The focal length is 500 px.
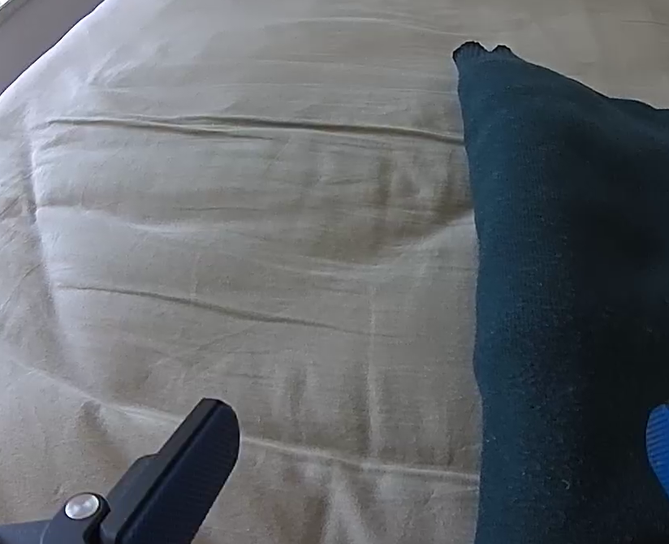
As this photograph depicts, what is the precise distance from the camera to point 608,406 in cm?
14.1

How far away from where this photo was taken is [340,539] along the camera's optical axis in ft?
0.586

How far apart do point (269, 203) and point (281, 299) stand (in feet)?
0.216

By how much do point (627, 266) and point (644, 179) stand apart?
0.060 meters

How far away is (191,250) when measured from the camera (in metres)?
0.274

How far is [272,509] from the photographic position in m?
0.189

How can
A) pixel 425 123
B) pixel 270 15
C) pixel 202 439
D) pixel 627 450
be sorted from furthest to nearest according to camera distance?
pixel 270 15 > pixel 425 123 > pixel 627 450 > pixel 202 439

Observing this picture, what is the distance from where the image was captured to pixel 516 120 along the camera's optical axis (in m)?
0.227

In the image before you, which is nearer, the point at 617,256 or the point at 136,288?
the point at 617,256

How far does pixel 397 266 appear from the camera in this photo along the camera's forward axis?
25.2cm

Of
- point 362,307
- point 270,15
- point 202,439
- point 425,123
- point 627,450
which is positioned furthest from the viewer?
point 270,15

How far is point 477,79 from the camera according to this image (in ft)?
0.898

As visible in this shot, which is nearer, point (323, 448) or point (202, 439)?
point (202, 439)

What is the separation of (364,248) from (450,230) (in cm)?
4.7

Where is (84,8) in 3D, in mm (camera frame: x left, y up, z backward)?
(917, 868, -1390)

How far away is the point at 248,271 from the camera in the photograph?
26.1cm

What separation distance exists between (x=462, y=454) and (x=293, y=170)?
0.628ft

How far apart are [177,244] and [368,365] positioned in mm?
133

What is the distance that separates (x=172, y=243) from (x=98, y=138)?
6.13 inches

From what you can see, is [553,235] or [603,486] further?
[553,235]

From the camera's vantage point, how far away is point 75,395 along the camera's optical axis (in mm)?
230

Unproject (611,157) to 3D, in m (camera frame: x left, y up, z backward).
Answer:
(-0.132, 0.056, -0.208)

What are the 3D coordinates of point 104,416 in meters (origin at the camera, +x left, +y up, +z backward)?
(0.116, -0.070, -0.221)
